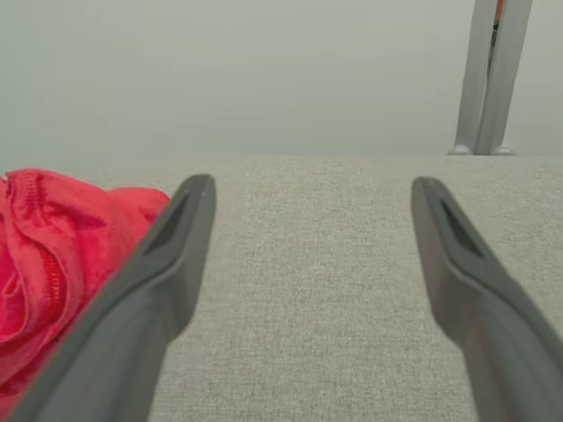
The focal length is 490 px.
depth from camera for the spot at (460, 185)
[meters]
About 0.401m.

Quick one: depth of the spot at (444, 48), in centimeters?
That's 67.3cm.

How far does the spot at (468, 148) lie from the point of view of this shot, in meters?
The spot at (468, 148) sits about 0.758m away.

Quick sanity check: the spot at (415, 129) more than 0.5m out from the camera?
Yes

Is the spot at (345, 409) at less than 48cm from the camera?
Yes

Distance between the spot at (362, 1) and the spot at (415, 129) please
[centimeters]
My estimate is 21.5cm.

